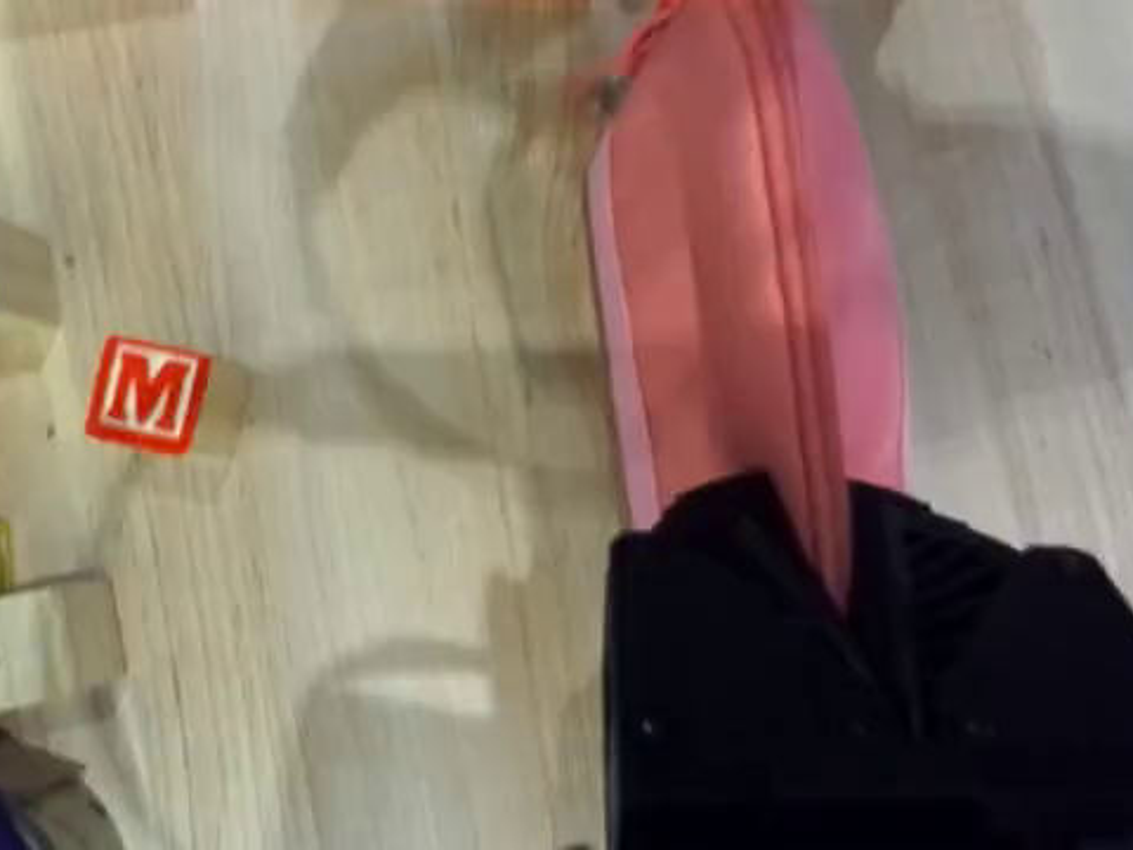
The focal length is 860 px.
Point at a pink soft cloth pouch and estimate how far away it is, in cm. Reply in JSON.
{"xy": [744, 260], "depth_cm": 18.1}
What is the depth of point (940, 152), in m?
0.274
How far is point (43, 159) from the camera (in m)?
0.270
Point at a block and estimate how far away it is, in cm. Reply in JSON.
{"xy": [36, 636], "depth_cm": 23.2}
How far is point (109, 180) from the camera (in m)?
0.270
